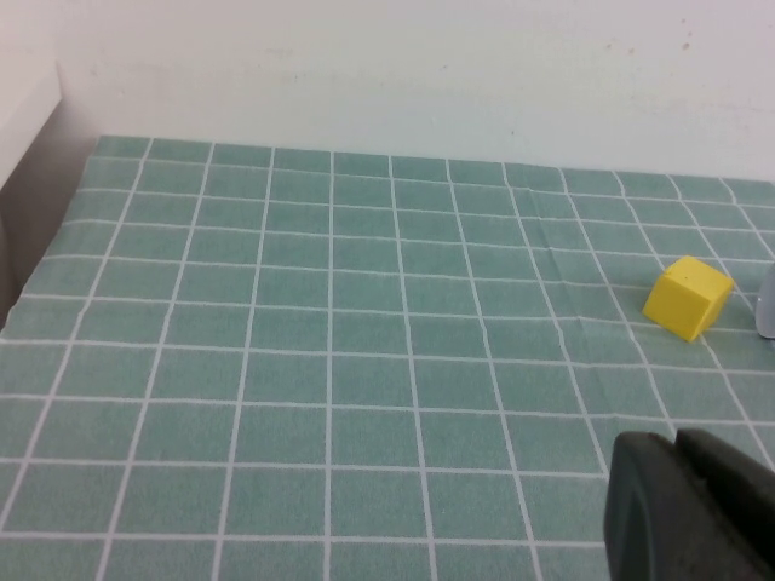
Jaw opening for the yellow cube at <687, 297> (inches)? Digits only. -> 1.6
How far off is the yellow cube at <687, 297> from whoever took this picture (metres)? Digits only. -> 0.463
